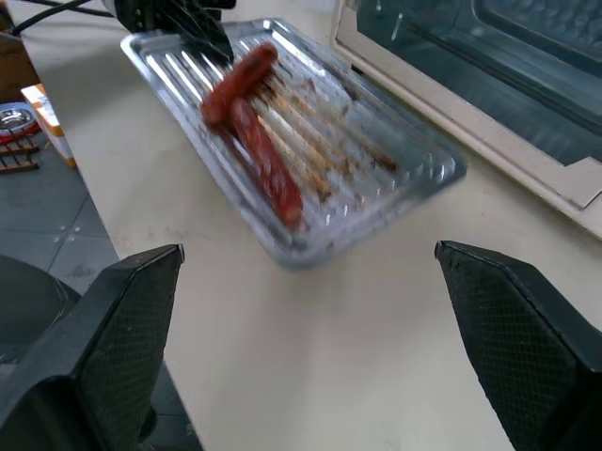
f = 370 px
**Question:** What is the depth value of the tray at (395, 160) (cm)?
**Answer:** approx. 26.3 cm

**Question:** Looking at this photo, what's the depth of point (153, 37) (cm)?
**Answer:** approx. 28.5 cm

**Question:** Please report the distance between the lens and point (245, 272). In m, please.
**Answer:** approx. 0.211 m

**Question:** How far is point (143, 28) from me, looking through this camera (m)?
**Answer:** approx. 0.290 m

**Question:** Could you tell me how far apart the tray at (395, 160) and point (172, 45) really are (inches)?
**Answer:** approx. 7.8 in

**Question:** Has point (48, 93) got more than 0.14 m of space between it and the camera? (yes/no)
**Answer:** yes

